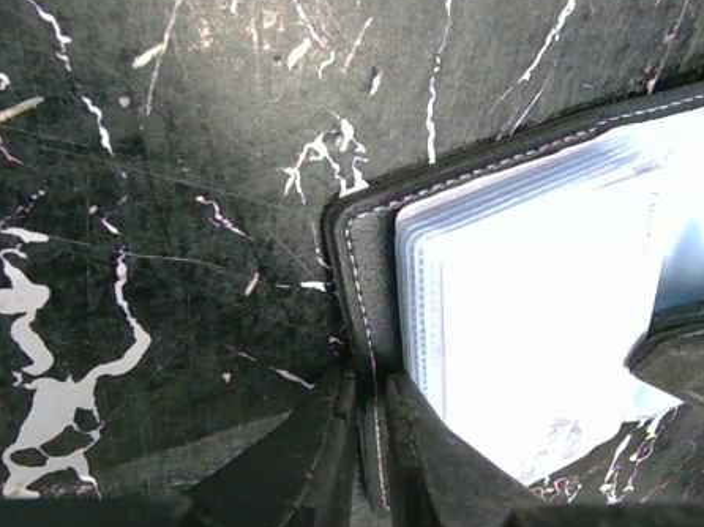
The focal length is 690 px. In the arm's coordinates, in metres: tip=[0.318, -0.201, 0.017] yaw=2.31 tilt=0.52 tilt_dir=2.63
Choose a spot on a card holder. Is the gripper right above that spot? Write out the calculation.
Card holder: pixel (360, 239)
Spot straight below the gripper: (365, 379)
Offset right in the image: about 0.000 m
Offset up in the image: about 0.038 m
Image right, in the arm's axes = (cos(yaw), sin(yaw)) = (cos(2.31), sin(2.31)) = (-0.674, 0.739)
Image up, in the arm's axes = (-sin(yaw), cos(yaw)) = (-0.739, -0.674)
Move = offset right * image right + offset up * image up = 0.000 * (-0.674, 0.739) + 0.038 * (-0.739, -0.674) = (-0.028, -0.026) m
New position = tip + move = (0.318, -0.201) + (-0.028, -0.026) = (0.290, -0.227) m
Distance to move = sqrt((-0.028)^2 + (-0.026)^2) = 0.038 m
Lined up (within 0.02 m)? 0.038 >= 0.02, so no
